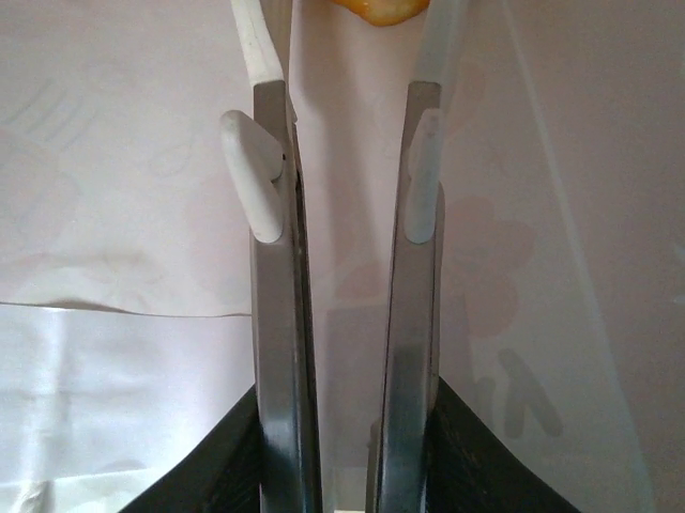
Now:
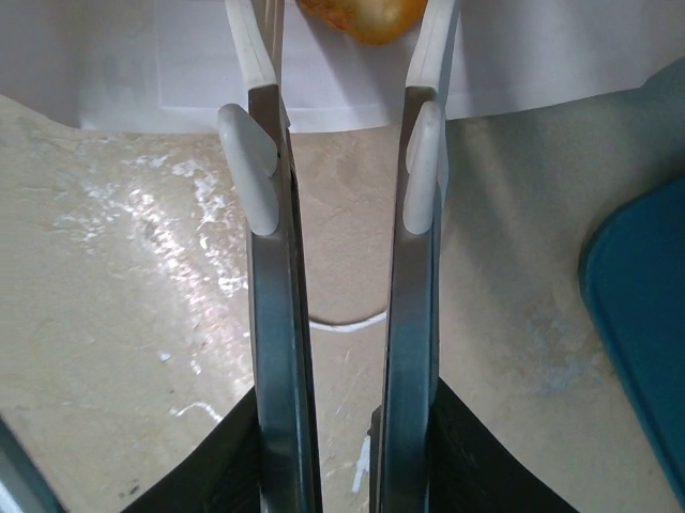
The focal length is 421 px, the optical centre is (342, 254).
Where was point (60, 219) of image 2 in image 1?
out of view
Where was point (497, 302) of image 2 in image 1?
hidden
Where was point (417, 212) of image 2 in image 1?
moved
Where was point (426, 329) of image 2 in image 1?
moved
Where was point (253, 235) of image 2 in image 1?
moved
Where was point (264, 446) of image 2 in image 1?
on the gripper
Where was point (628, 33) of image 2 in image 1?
[562, 233]
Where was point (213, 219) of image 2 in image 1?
hidden
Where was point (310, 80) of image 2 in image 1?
hidden
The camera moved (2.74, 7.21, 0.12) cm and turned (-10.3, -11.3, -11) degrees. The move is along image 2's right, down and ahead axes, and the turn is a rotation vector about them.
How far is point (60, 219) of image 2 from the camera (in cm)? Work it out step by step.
Match in image 1: out of view, so can't triangulate
Depth by eye ≈ 19.1 cm
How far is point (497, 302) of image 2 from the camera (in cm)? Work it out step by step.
Match in image 1: hidden, so can't triangulate
Depth by eye ≈ 19.2 cm
